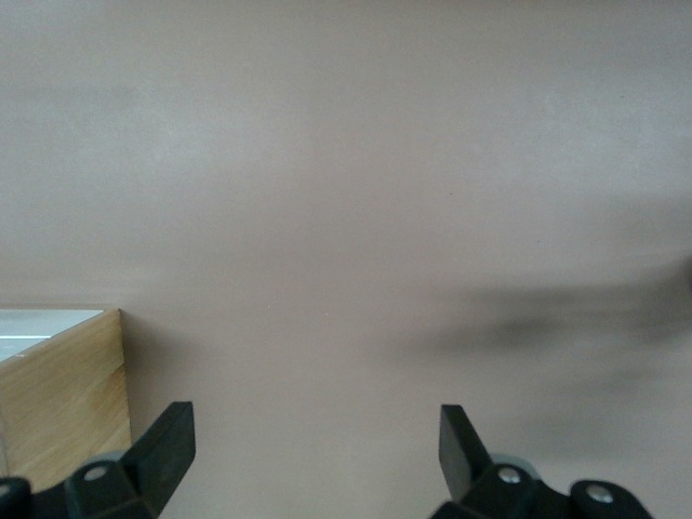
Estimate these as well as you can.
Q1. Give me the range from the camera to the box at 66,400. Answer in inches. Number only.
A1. 16.9

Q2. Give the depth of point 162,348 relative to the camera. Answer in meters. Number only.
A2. 0.539

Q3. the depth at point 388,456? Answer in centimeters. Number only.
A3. 56.8

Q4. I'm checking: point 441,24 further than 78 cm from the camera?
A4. No.

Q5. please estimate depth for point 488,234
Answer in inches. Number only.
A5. 20.3

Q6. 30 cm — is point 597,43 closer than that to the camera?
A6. No.

